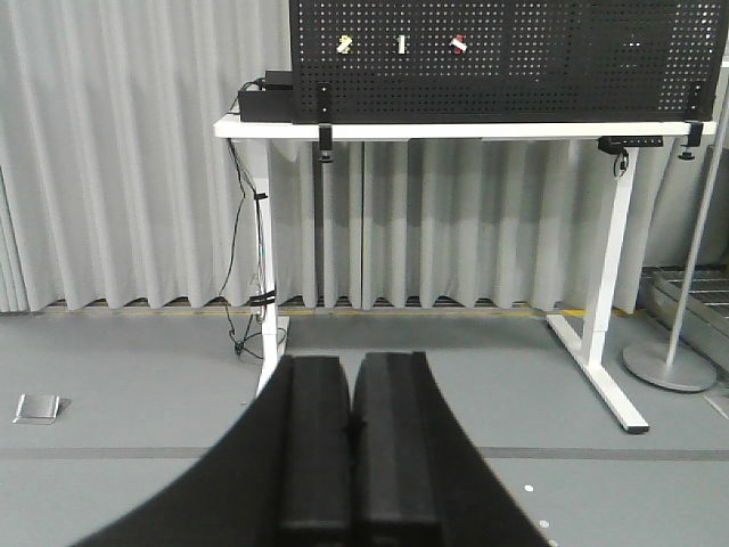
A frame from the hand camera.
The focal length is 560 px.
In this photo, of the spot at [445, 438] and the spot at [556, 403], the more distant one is the spot at [556, 403].
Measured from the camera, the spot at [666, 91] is 1.31 meters away.
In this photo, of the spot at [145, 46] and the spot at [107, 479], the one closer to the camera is the spot at [107, 479].
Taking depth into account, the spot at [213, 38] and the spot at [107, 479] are 1.37 meters apart.
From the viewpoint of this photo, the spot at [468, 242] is 2.14 meters away.
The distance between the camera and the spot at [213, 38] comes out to 1.88 meters.
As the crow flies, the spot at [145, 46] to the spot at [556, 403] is 1.77 meters.
